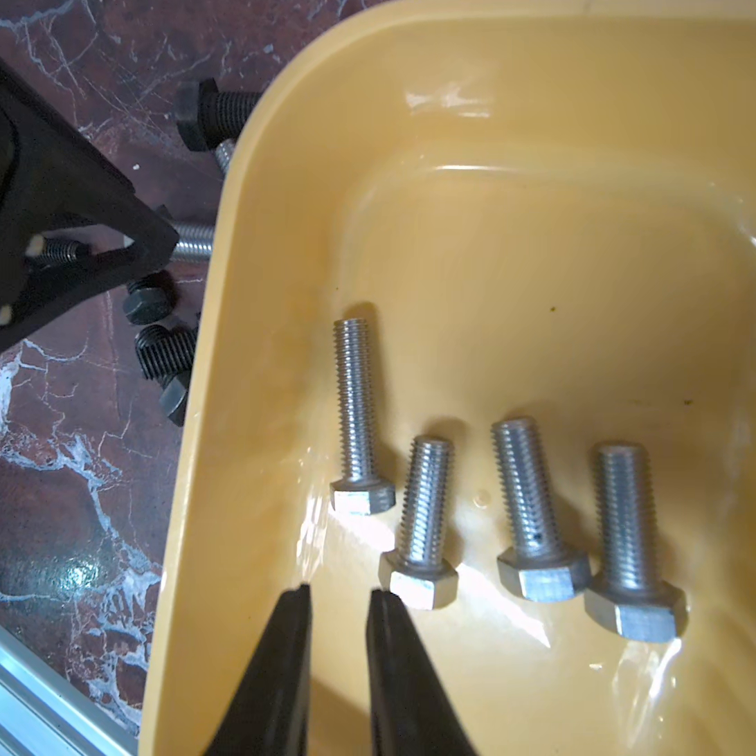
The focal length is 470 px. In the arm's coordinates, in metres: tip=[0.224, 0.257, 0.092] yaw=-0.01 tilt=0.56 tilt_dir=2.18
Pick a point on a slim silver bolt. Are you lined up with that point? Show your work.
Slim silver bolt: at (363, 491)
Where the gripper would land: (406, 499)
Offset right in the picture ≈ -0.014 m
Offset up in the picture ≈ 0.003 m
Picture right, in the arm's axes = (cos(yaw), sin(yaw)) = (cos(-0.01), sin(-0.01)) = (1.000, -0.010)
Picture up, in the arm's axes = (-sin(yaw), cos(yaw)) = (0.010, 1.000)
Move = offset right × picture right + offset up × picture up = -0.014 × (1.000, -0.010) + 0.003 × (0.010, 1.000) = (-0.014, 0.003) m
Target = tip + move = (0.224, 0.257) + (-0.014, 0.003) = (0.210, 0.260) m
Distance to move = √((-0.014)² + 0.003²) = 0.014 m
Lined up (within 0.02 m)? 0.014 < 0.02, so yes
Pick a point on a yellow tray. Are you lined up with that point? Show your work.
Yellow tray: at (658, 212)
Where the gripper would land: (406, 499)
Offset right in the picture ≈ 0.075 m
Offset up in the picture ≈ 0.089 m
Picture right, in the arm's axes = (cos(yaw), sin(yaw)) = (cos(-0.01), sin(-0.01)) = (1.000, -0.010)
Picture up, in the arm's axes = (-sin(yaw), cos(yaw)) = (0.010, 1.000)
Move = offset right × picture right + offset up × picture up = 0.075 × (1.000, -0.010) + 0.089 × (0.010, 1.000) = (0.076, 0.088) m
Target = tip + move = (0.224, 0.257) + (0.076, 0.088) = (0.300, 0.345) m
Distance to move = √(0.076² + 0.088²) = 0.116 m
Lined up (within 0.02 m)? 0.116 ≥ 0.02, so no
